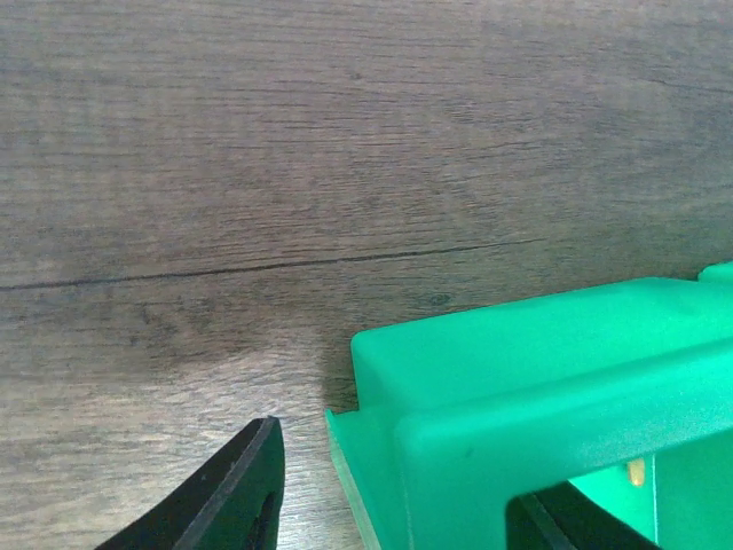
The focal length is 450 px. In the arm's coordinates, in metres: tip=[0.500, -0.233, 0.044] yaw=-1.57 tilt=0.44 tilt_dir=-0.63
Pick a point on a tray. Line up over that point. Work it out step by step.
Tray: pixel (514, 379)
Spot straight below the gripper: (373, 442)
Gap right in the picture ≈ 0.021 m
Gap up in the picture ≈ 0.018 m
Picture right, in the arm's axes = (cos(yaw), sin(yaw)) = (cos(-1.57), sin(-1.57)) = (0.001, -1.000)
Picture up, in the arm's axes = (-sin(yaw), cos(yaw)) = (1.000, 0.001)
Move = gap right × picture right + gap up × picture up = 0.021 × (0.001, -1.000) + 0.018 × (1.000, 0.001) = (0.018, -0.021) m
Target = tip + move = (0.500, -0.233) + (0.018, -0.021) = (0.518, -0.254) m
Length of the move = √(0.018² + (-0.021)²) = 0.028 m
Lined up already (within 0.02 m)? 0.028 ≥ 0.02, so no
